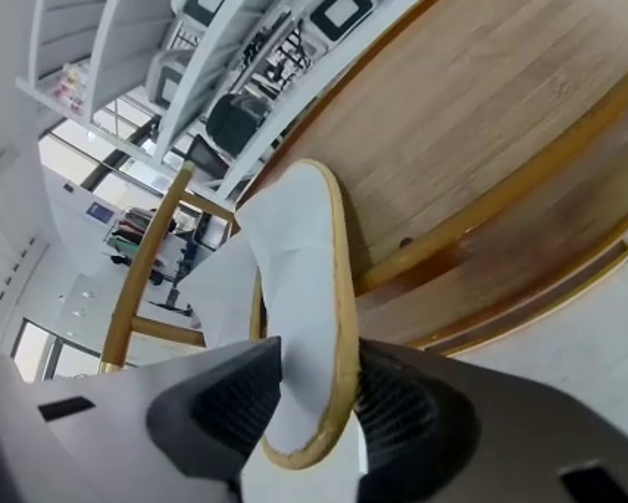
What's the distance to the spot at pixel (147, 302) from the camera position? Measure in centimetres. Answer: Looks like 304.6 centimetres.
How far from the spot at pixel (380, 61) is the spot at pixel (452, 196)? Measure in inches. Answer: About 9.0 inches.
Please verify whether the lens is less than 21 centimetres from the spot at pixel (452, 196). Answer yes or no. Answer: Yes
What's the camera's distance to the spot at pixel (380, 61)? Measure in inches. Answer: It's about 8.2 inches away.
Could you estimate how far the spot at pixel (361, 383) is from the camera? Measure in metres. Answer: The depth is 0.088 metres.
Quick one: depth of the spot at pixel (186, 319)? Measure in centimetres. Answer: 335.7 centimetres from the camera.
